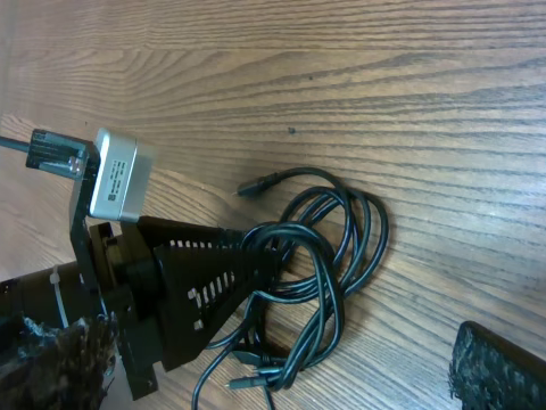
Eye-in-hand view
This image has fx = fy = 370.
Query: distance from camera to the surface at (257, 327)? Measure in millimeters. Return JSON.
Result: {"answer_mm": 281}
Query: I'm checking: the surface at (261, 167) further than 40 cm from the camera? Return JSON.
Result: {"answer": false}
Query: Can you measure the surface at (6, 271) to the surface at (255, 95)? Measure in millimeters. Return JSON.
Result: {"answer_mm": 665}
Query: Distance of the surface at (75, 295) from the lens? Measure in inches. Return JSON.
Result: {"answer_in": 7}
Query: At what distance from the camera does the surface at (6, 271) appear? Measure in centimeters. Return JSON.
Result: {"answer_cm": 70}
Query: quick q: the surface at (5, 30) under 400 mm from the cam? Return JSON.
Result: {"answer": false}
